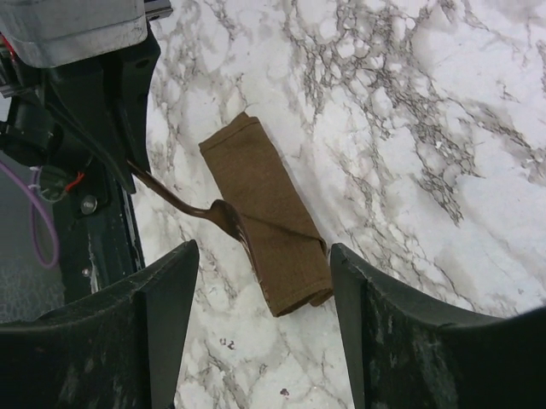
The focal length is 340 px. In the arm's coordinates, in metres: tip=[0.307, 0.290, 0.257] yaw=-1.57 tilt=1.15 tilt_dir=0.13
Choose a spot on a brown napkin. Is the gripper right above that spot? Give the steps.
Brown napkin: at (240, 153)
Where the gripper would land: (335, 278)
Gap right in the picture ≈ -0.107 m
Gap up in the picture ≈ 0.154 m
Picture right, in the arm's axes = (cos(yaw), sin(yaw)) = (cos(-1.57), sin(-1.57)) = (0.001, -1.000)
Picture up, in the arm's axes = (-sin(yaw), cos(yaw)) = (1.000, 0.001)
Move = gap right × picture right + gap up × picture up = -0.107 × (0.001, -1.000) + 0.154 × (1.000, 0.001) = (0.154, 0.107) m
New position = tip + move = (0.307, 0.290) + (0.154, 0.107) = (0.461, 0.397) m
Length of the move = √(0.154² + 0.107²) = 0.188 m
Lined up (within 0.02 m)? 0.188 ≥ 0.02, so no
